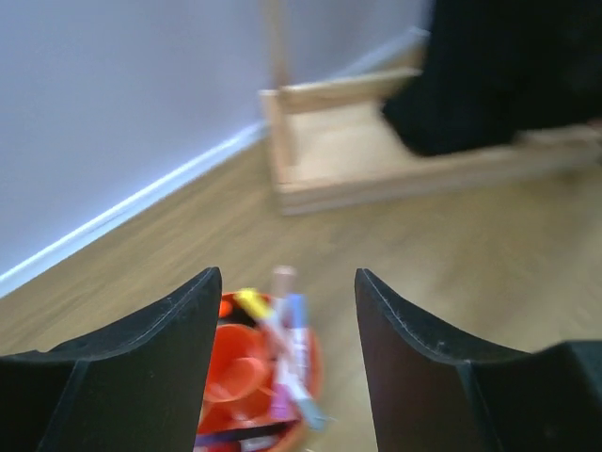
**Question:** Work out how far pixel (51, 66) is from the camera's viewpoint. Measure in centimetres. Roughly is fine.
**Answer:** roughly 41cm

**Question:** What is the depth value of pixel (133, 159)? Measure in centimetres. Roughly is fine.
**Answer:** roughly 54cm

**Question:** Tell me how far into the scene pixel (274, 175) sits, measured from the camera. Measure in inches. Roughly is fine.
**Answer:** roughly 23in

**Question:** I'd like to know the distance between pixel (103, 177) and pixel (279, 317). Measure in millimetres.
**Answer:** roughly 364mm

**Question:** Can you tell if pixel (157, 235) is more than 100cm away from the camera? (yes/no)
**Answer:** no

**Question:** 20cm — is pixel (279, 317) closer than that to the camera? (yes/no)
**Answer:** no

